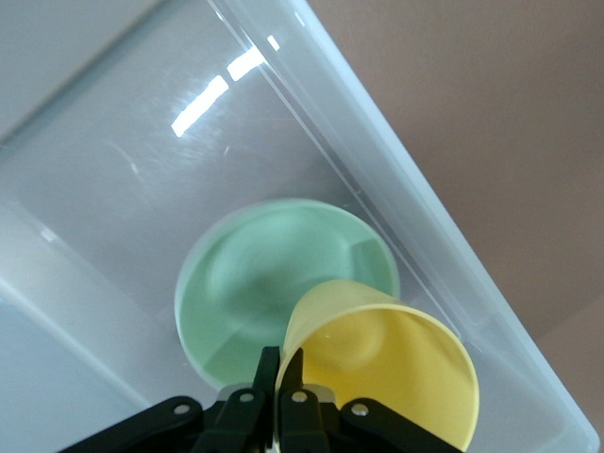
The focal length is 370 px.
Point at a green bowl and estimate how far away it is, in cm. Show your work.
Location: (243, 277)
Endpoints: (178, 332), (368, 225)
Span in pixels = √((368 - 178)² + (332 - 225)²) = 218 px
True span ≈ 13.3 cm
Distance from the camera = focal length × true span / span in pixels = 370 × 13.3 / 218 = 22.6 cm
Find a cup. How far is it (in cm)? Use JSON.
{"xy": [372, 346], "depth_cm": 21.6}
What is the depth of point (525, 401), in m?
0.300
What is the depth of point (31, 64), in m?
0.199
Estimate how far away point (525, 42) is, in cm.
22.3
